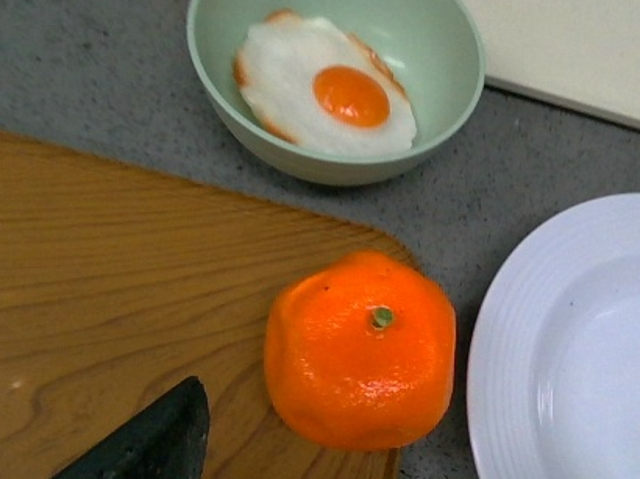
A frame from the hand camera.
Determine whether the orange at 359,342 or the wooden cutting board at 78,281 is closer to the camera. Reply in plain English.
The orange at 359,342 and the wooden cutting board at 78,281 differ in depth, and the closer of them is the orange.
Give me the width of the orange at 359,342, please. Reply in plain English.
The estimated width of the orange at 359,342 is 68 millimetres.
